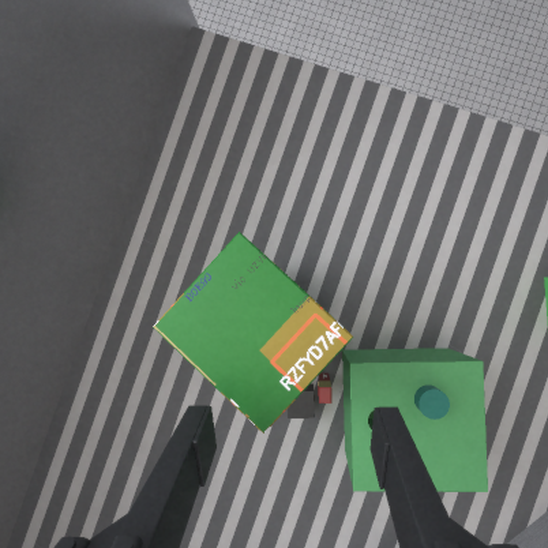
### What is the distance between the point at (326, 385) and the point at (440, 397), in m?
roughly 0.104 m

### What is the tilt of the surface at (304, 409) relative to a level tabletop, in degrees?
roughly 0°

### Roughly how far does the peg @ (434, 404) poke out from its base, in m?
roughly 0.013 m

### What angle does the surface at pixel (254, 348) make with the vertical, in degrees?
roughly 90°

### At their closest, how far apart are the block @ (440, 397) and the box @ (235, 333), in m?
roughly 0.037 m

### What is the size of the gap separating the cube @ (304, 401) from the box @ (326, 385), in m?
roughly 0.005 m

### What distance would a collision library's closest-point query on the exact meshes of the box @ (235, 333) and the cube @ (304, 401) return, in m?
roughly 0.032 m

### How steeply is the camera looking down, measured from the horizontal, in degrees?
roughly 81°

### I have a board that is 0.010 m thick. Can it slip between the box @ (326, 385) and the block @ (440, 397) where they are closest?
yep

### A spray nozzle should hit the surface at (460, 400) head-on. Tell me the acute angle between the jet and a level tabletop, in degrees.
roughly 90°

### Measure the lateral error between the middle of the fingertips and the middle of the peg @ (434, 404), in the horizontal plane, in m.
roughly 0.119 m

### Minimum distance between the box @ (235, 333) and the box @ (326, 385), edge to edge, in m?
roughly 0.035 m

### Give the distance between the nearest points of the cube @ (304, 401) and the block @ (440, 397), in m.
roughly 0.034 m

